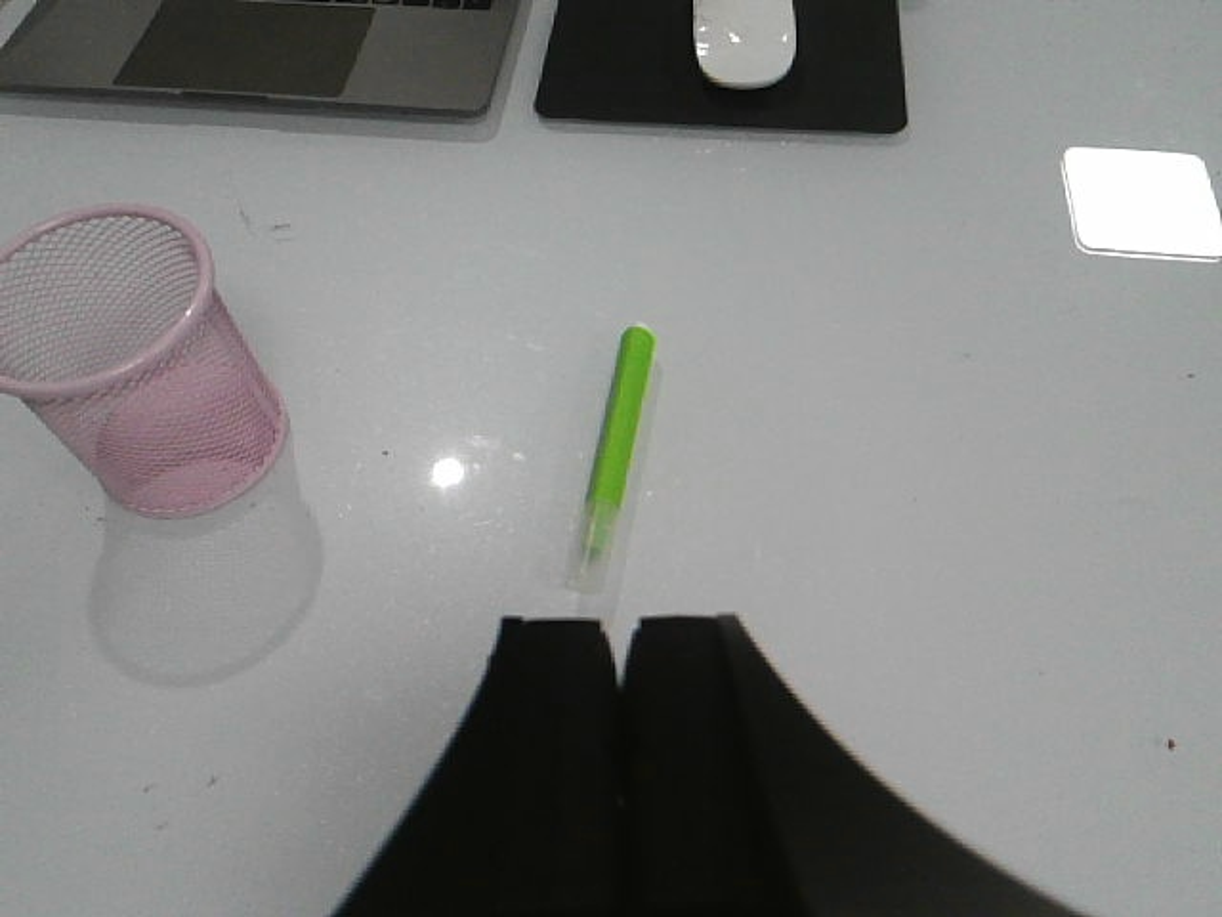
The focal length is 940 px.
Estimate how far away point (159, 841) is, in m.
0.331
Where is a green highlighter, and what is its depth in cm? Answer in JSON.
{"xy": [631, 383], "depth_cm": 41.8}
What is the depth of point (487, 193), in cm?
50.7
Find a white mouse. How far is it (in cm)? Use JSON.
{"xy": [745, 39], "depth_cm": 53.7}
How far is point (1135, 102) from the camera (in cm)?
53.2
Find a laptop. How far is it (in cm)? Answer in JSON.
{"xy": [401, 56], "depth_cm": 55.8}
